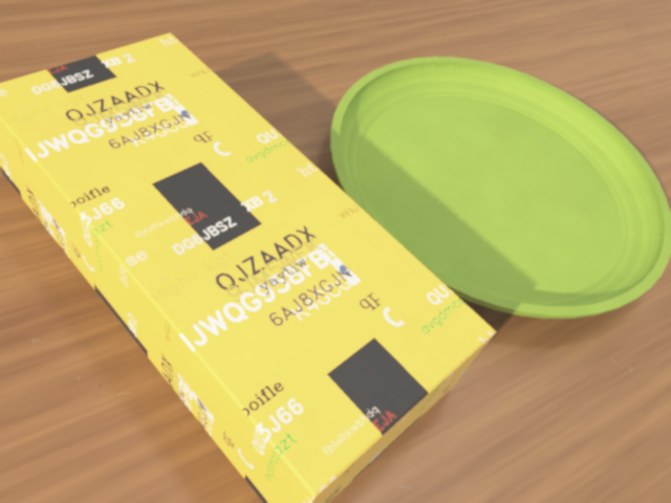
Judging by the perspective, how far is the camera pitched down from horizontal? ~50 deg
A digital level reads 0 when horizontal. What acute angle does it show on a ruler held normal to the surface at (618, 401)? ~90 deg
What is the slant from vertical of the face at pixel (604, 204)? ~90 deg
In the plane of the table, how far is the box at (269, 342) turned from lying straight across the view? ~47 deg
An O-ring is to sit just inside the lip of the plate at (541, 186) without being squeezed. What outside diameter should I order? ~18.6 cm
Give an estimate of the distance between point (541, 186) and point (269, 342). ~21.8 cm
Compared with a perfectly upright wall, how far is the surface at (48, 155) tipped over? ~90 deg
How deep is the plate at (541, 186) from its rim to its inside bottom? ~1.5 cm
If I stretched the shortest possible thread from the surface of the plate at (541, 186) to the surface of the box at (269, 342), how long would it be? ~1.9 cm
